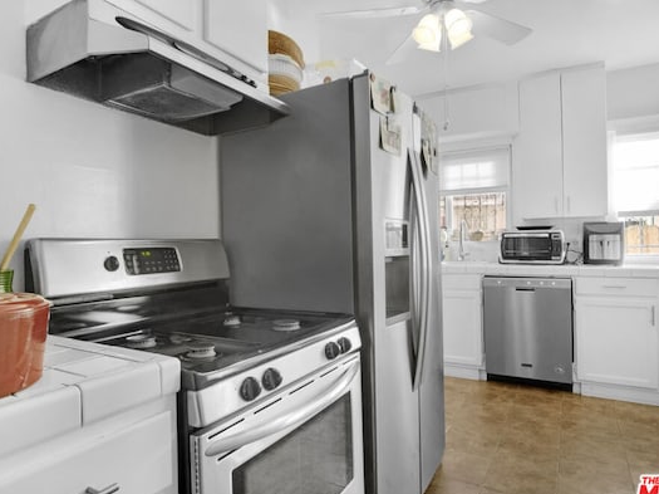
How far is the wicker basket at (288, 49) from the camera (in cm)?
199.1
